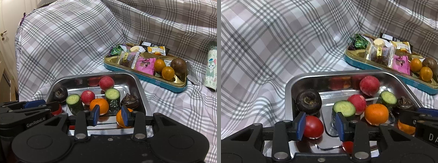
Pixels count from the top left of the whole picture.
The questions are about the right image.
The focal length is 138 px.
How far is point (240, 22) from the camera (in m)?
0.211
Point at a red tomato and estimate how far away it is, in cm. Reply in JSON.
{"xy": [314, 127], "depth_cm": 18.7}
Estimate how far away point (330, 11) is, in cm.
37.1
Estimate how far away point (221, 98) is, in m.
0.209
